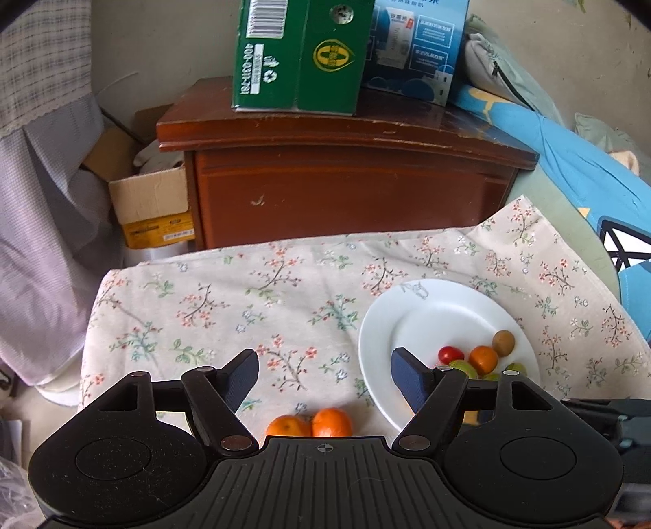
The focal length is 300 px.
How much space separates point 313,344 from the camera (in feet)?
0.91

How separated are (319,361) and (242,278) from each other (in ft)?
0.42

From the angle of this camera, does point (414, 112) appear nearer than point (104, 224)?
Yes

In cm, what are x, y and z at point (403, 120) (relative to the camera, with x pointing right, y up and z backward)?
(8.2, 17.3, -28.6)

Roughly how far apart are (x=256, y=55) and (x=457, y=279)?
331 mm

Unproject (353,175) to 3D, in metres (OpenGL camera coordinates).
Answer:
(0.030, 0.116, -0.317)

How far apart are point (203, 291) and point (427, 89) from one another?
490 mm

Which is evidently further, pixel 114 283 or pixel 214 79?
pixel 214 79

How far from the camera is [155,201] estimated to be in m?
0.39

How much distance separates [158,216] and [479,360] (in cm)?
45.9

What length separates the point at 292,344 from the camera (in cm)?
27.5

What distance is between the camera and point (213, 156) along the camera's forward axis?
0.26 m

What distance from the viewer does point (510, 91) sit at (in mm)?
362

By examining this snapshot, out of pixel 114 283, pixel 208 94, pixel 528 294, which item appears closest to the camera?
pixel 114 283

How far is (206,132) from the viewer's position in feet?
0.75

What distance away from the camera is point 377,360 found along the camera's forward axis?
0.851 ft

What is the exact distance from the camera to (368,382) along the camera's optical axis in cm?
24.0

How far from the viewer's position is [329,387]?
0.25m

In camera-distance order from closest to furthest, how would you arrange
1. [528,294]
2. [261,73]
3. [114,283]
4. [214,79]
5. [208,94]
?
[261,73] → [114,283] → [208,94] → [528,294] → [214,79]

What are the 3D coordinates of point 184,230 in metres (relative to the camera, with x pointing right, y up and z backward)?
(-0.230, 0.083, -0.450)

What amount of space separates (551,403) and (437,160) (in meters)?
0.33

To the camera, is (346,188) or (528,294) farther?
(528,294)

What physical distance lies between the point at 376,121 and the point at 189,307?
0.864 feet
